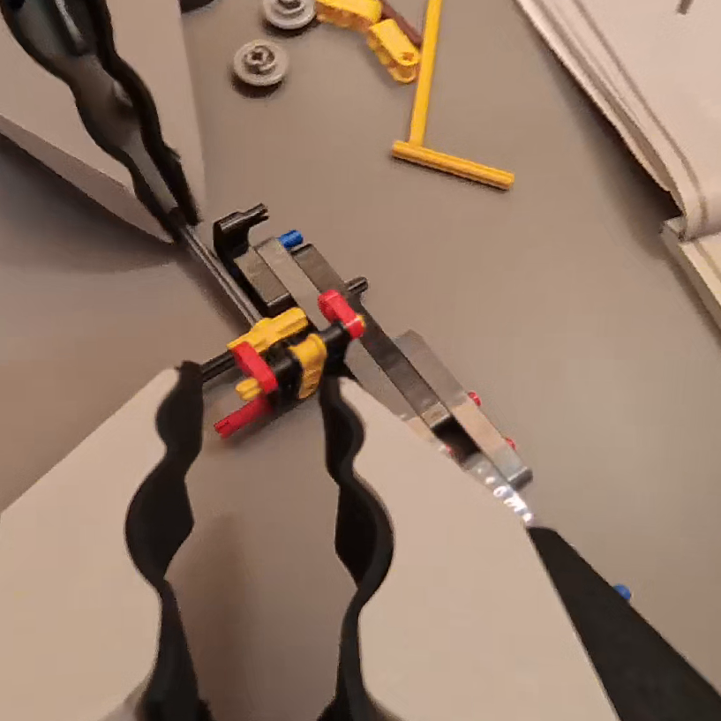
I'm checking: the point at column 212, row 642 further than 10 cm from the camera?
Yes.
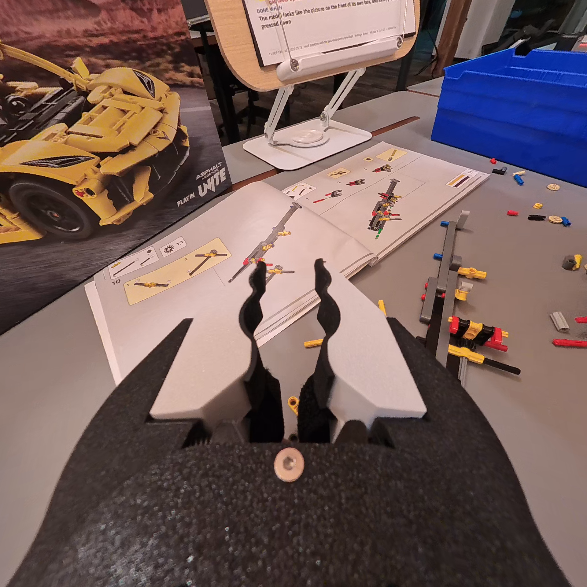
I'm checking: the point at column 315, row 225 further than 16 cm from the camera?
Yes.
